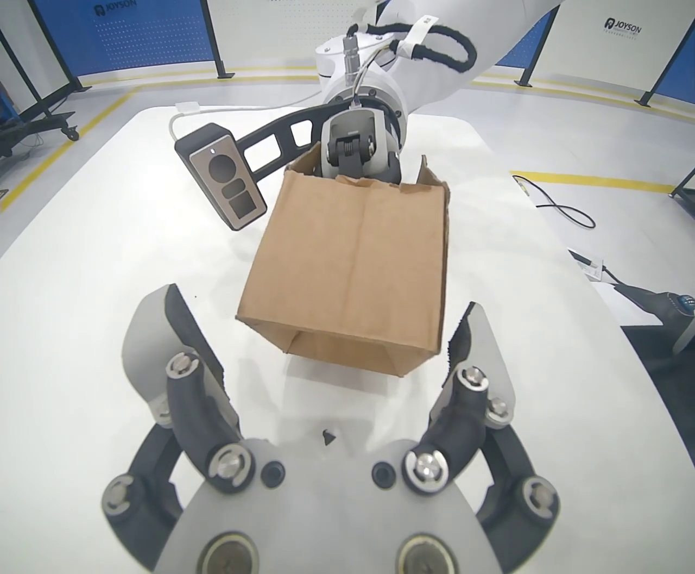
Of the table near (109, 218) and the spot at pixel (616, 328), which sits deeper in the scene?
The table near (109, 218) is further.
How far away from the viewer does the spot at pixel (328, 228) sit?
Around 4.5 inches.
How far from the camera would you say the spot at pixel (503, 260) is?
Somewhere near 10.2 inches.
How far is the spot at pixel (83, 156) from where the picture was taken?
Somewhere near 60.5 inches.
